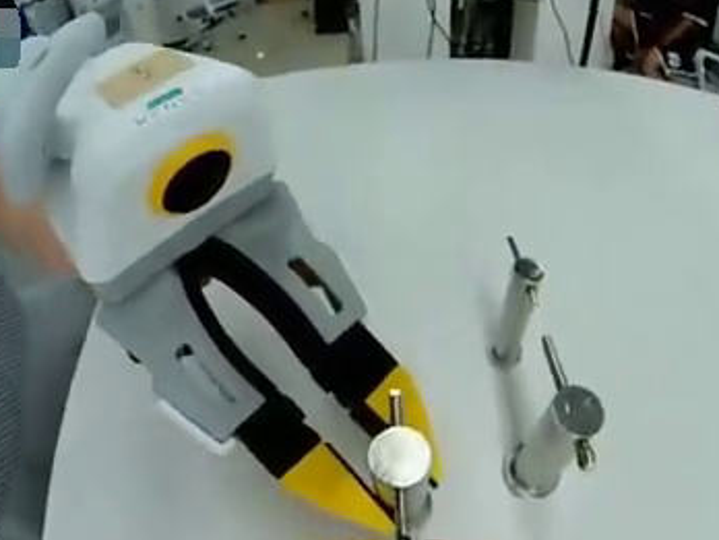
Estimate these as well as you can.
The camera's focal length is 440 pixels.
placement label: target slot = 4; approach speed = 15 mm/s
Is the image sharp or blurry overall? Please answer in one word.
Blurry
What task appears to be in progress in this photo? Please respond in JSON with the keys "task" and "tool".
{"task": "grasping or positioning an upright metal post", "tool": "two-jaw gripper"}
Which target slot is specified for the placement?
The specified target slot is 4.
Need depth of the spot at (282, 25) from the camera. [mm] Return JSON.
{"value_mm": 3809}
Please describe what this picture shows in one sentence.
A white and grey gripper with yellow-tipped jaws is positioned around one of three upright metal cylinders with thin rods on a white tabletop.
